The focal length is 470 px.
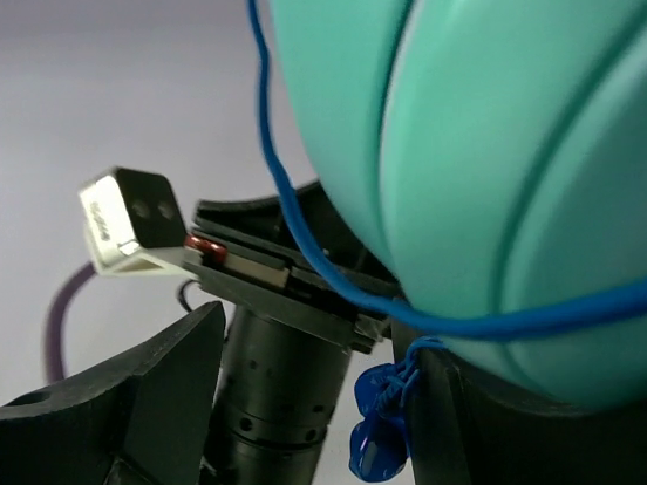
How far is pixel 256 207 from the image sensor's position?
194 mm

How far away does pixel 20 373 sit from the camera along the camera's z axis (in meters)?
0.640

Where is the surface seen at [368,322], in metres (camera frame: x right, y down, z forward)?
(0.016, 0.029, 0.168)

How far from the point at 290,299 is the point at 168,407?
3.47 inches

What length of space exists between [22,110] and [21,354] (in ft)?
1.130

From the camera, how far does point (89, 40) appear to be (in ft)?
2.187

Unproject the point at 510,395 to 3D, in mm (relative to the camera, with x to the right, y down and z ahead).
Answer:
(30, 25, 74)

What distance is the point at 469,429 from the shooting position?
0.073 metres

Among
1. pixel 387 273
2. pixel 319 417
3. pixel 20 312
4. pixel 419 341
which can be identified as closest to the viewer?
pixel 419 341

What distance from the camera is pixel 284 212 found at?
19.0 cm

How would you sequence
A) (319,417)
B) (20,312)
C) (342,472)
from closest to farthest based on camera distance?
1. (319,417)
2. (342,472)
3. (20,312)

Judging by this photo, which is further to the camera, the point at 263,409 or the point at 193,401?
the point at 263,409

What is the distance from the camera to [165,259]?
0.215 meters

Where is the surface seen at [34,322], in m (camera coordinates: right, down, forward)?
(-0.407, 0.113, 0.645)

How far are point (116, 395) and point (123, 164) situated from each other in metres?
0.659

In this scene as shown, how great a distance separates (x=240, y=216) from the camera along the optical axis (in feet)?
0.649

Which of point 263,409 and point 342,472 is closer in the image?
point 263,409

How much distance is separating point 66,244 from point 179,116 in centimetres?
24.5

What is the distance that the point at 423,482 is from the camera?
0.105 meters

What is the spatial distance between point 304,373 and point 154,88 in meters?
0.608

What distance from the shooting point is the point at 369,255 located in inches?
7.13

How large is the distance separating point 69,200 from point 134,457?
0.671 meters
